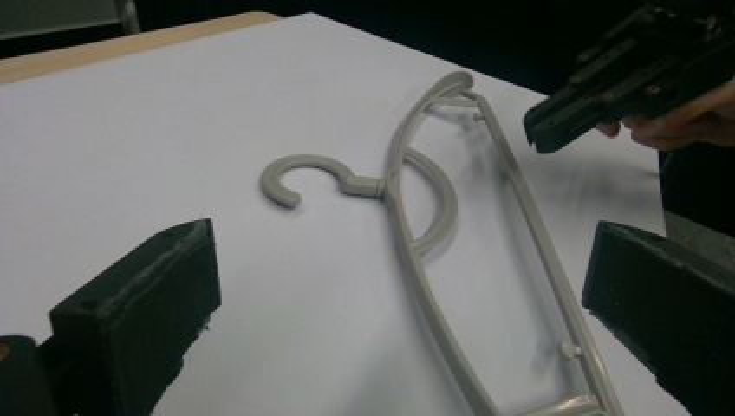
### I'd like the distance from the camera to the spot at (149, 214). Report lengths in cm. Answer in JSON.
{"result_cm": 22.5}

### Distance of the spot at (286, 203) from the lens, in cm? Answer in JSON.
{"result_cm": 24.7}

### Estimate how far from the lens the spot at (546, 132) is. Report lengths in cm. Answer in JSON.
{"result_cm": 24.5}

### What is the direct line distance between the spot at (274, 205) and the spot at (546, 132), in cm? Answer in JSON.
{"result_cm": 18.5}

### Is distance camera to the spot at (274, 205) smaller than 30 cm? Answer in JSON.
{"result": true}

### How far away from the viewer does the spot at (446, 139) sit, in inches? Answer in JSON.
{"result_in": 14.0}

